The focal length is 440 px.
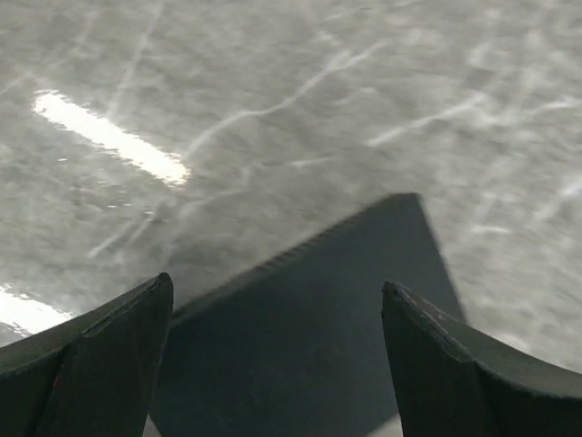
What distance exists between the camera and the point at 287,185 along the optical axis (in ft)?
0.74

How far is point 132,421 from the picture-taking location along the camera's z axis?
114mm

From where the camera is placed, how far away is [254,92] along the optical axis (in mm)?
219

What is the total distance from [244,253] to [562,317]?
21.8 cm

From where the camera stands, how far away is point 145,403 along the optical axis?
0.411 feet

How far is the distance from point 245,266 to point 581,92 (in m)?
0.24

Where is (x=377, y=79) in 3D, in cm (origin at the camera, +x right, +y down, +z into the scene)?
(4.7, -7.5, 24.0)

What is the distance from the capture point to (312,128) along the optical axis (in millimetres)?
228

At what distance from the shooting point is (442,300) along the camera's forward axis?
0.736ft

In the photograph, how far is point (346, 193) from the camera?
235 millimetres

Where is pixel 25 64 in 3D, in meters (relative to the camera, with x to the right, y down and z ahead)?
(-0.112, -0.065, 0.188)

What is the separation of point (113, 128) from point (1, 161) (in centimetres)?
4.7

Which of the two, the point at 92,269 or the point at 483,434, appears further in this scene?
the point at 92,269

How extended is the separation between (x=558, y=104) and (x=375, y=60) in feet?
0.43

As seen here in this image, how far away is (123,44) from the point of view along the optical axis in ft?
0.66

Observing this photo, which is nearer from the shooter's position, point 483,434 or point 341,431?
point 483,434

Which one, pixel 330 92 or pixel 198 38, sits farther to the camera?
pixel 330 92

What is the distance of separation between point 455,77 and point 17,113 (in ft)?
0.73

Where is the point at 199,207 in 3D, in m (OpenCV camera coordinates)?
(-0.043, -0.005, 0.211)

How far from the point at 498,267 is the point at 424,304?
0.17 metres

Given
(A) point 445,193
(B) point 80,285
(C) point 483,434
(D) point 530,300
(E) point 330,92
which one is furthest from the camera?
(D) point 530,300

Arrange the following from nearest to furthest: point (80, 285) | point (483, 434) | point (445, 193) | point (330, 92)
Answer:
1. point (483, 434)
2. point (80, 285)
3. point (330, 92)
4. point (445, 193)

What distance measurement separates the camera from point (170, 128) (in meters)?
0.21
